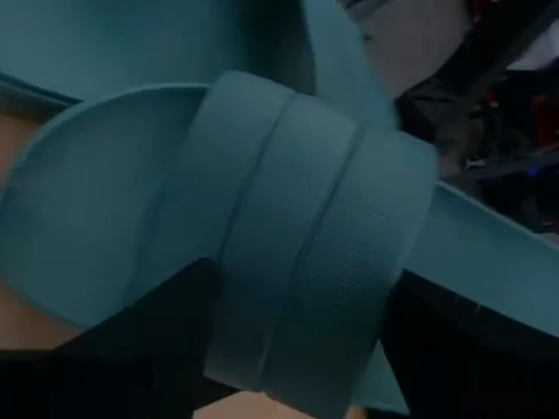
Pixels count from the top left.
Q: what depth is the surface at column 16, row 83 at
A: 11.5 centimetres
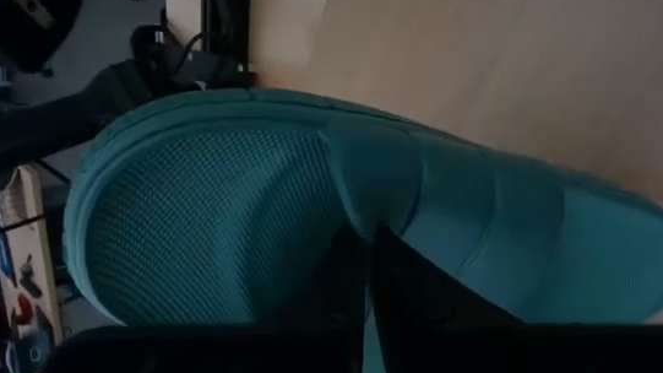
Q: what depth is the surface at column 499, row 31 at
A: 33.2 centimetres
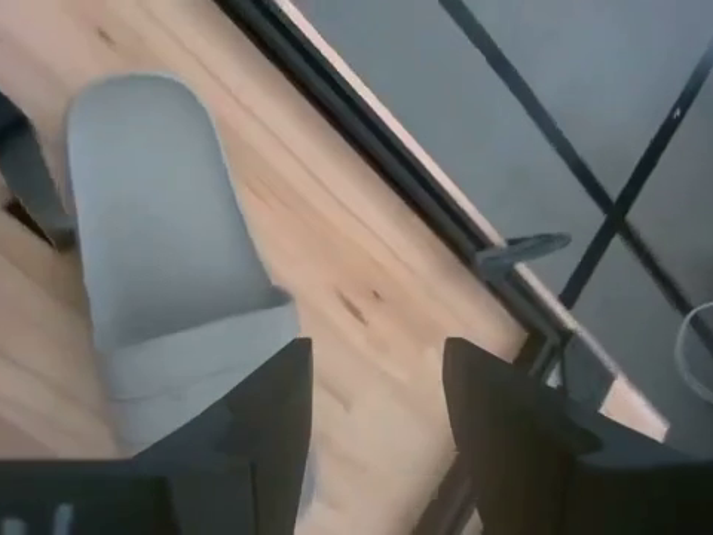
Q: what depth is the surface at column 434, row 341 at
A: 34.1 centimetres
